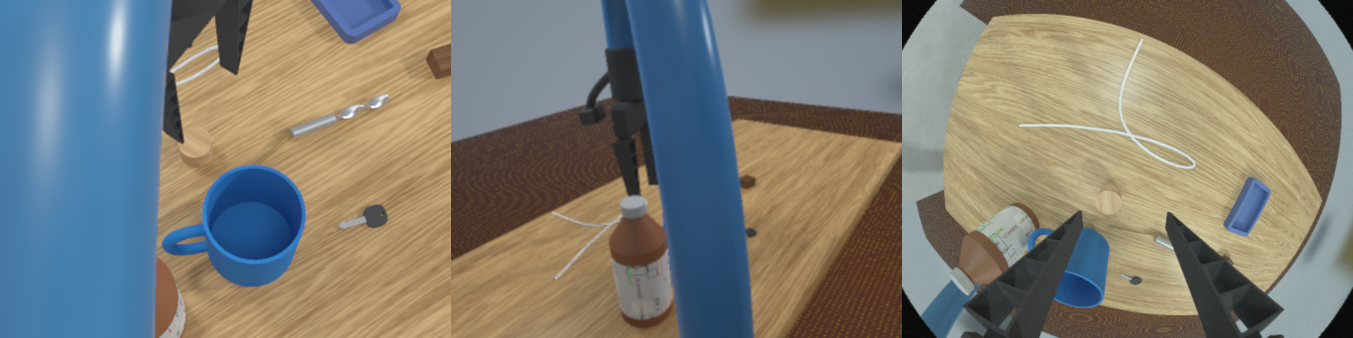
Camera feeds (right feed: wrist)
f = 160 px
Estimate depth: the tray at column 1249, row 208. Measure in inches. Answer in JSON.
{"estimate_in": 8.6}
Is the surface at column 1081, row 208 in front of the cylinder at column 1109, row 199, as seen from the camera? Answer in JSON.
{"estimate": false}
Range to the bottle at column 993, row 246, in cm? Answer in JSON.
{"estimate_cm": 11.6}
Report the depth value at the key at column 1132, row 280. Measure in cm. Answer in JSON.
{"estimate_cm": 23.9}
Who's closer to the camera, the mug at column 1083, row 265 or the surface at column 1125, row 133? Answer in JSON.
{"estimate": "mug at column 1083, row 265"}
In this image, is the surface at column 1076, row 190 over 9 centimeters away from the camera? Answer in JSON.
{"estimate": true}
